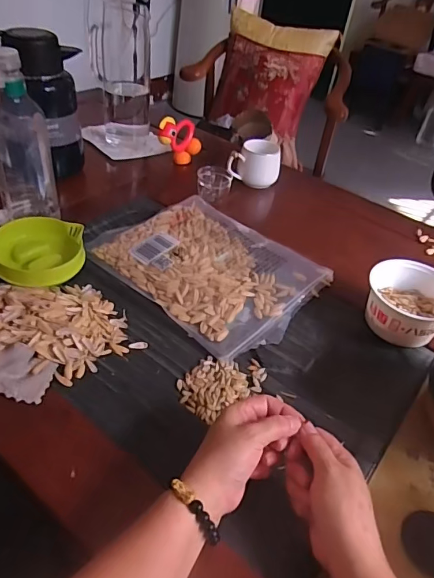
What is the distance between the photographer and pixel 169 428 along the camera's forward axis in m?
0.47

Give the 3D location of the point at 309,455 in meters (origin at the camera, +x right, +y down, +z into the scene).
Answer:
(0.081, 0.145, 0.392)

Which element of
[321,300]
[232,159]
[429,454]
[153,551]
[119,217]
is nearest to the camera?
[153,551]

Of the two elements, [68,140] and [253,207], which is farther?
[253,207]

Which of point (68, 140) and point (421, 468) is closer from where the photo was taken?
point (421, 468)

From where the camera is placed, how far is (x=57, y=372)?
0.50 meters

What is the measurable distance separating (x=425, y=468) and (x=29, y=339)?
1.473ft

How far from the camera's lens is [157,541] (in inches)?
13.02

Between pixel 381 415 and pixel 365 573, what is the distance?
8.44 inches

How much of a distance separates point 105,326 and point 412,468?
15.12 inches

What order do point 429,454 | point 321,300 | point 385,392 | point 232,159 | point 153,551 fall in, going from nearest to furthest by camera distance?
point 153,551 → point 429,454 → point 385,392 → point 321,300 → point 232,159

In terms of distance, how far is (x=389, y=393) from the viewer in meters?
0.54

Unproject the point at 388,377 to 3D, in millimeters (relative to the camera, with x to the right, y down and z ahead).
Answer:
(213, 110, 559)

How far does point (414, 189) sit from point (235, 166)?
2.12 meters

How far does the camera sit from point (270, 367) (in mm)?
556

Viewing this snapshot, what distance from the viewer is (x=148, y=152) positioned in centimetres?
98.0

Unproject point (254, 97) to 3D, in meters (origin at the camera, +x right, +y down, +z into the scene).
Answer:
(0.132, -0.673, 1.577)

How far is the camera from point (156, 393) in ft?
1.66

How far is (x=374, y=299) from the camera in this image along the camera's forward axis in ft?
1.93

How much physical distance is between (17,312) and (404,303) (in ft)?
1.62

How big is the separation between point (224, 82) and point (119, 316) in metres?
1.31

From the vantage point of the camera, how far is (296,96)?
1.55 m

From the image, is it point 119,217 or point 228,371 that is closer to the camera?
point 228,371
